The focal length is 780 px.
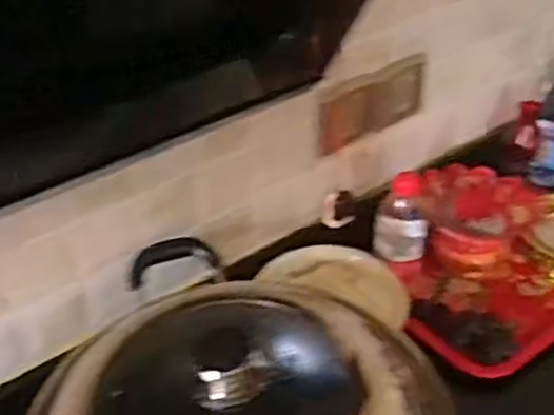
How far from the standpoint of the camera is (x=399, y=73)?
3.270 ft

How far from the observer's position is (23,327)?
0.813 m

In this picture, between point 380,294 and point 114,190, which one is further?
point 380,294

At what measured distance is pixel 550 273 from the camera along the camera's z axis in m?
1.110

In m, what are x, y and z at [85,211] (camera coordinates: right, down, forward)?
(-0.197, 0.005, 0.805)

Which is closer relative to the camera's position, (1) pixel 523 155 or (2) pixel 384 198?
(2) pixel 384 198

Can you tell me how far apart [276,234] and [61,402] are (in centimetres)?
42.1

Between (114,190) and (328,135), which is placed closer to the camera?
(114,190)

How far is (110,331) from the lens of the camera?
0.729 meters

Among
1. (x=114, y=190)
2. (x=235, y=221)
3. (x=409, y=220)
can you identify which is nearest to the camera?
(x=114, y=190)

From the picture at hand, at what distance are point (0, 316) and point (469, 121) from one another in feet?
2.363

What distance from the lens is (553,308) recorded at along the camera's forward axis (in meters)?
1.081

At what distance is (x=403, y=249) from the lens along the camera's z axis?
1.026 m

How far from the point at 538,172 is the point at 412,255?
0.408 meters

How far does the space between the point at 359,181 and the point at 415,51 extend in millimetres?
180

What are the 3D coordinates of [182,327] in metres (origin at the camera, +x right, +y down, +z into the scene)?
(-0.084, 0.107, 0.686)

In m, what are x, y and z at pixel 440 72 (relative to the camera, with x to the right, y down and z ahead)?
(0.219, -0.180, 1.065)

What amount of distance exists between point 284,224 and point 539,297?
0.383 metres

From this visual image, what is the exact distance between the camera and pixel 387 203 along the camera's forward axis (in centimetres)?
102.2

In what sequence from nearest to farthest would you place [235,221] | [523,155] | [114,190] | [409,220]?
[114,190]
[235,221]
[409,220]
[523,155]

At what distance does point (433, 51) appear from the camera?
103.8 centimetres

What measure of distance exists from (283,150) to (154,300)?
0.810ft

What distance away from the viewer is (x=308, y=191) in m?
1.025
